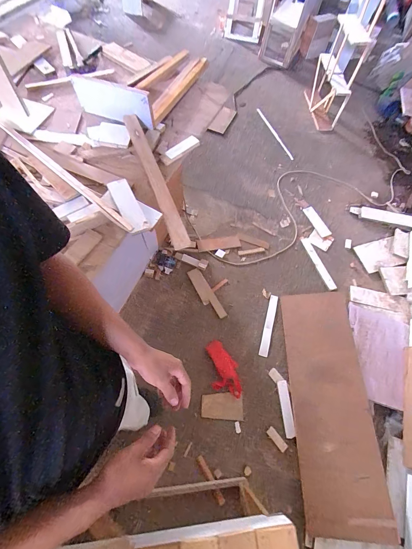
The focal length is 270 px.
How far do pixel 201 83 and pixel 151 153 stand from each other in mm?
414

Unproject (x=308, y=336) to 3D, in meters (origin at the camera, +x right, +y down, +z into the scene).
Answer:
(0.539, 0.323, 1.422)

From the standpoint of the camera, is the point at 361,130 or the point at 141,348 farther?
the point at 361,130

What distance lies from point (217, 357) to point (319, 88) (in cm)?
237.6

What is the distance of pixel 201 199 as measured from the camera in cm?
181.4

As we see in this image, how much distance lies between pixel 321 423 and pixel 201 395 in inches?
22.03

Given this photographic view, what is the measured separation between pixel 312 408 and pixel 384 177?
1.82 m

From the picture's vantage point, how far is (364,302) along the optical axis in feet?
5.15

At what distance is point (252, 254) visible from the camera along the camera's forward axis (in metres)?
1.68

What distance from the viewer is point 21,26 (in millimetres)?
1205

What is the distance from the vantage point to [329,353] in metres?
1.35

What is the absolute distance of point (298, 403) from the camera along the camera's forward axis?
4.245 feet

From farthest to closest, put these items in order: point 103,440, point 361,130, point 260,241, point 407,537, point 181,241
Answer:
point 361,130 > point 260,241 > point 407,537 > point 181,241 > point 103,440

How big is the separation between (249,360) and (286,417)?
0.30 m

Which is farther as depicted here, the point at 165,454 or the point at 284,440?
the point at 284,440

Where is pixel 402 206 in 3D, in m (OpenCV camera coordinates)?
(1.388, -0.480, 1.916)

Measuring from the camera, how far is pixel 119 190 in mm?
819

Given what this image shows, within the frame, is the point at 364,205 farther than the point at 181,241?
Yes

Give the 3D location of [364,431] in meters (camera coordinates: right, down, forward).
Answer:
(0.677, 0.673, 1.160)

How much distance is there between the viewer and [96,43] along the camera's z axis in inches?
47.98

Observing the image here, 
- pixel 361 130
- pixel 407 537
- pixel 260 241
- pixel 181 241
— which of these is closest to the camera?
pixel 181 241

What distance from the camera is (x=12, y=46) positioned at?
45.15 inches

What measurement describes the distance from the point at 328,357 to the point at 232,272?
66.8 cm
